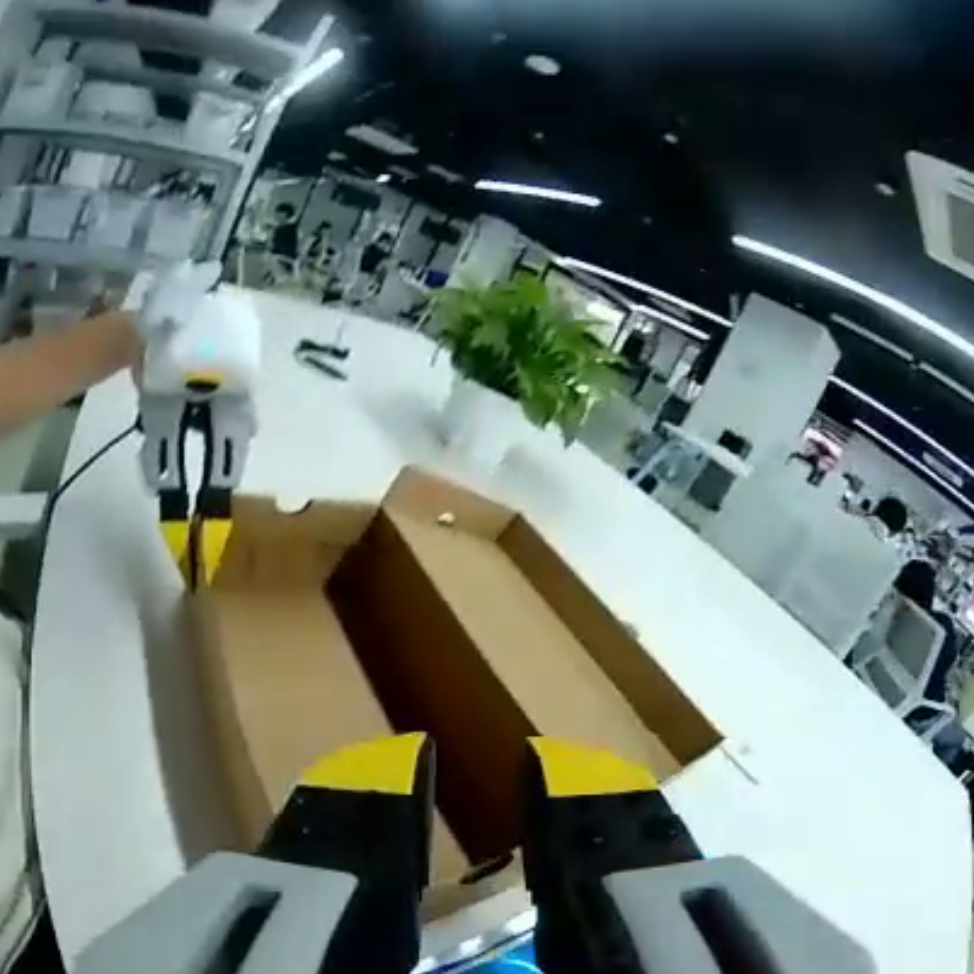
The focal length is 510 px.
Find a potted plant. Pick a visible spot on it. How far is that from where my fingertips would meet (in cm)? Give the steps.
Where the fingertips would meet: at (504, 722), depth ≈ 12.8 cm
Potted plant: at (529, 359), depth ≈ 77.7 cm
Ahead = object depth − fingertip depth = 77.7 − 12.8 = 64.9 cm
Right of the fingertips ≈ 9.5 cm
Down from the fingertips ≈ -30.0 cm
Total distance = √(ahead² + right² + down²) = √(64.9² + 9.5² + (-30.0)²) = 72.1 cm
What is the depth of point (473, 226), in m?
5.051
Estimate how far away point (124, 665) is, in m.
0.273
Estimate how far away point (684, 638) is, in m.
0.632
